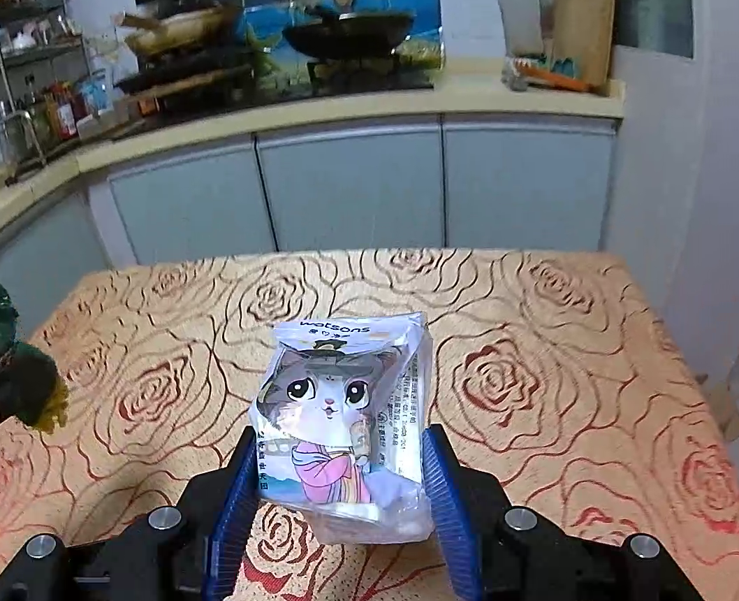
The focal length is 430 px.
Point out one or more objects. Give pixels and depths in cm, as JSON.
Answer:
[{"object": "cat-picture packet", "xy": [341, 420], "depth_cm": 10.5}, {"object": "rose-patterned bench", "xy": [592, 364], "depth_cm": 28.5}]

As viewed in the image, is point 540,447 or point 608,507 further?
point 540,447

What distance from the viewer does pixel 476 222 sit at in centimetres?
88.1

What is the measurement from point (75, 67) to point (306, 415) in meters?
1.591

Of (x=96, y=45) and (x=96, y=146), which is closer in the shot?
(x=96, y=146)

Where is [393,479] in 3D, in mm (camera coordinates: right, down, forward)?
(6, 44, 101)

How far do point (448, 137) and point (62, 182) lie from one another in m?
0.809

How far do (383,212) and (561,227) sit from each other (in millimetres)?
395

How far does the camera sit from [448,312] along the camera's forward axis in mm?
352

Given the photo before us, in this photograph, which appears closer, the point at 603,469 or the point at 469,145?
the point at 603,469

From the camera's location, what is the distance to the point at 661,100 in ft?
1.868

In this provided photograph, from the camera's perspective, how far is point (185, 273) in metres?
0.450

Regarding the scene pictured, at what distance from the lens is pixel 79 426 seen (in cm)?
27.1

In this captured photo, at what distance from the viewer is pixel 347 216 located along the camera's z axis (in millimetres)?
877

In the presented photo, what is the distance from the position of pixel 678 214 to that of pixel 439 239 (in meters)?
0.496

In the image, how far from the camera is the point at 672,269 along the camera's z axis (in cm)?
63.6

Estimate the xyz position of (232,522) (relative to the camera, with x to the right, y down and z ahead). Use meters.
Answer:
(-0.028, 0.046, 0.078)

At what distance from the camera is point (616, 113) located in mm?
717
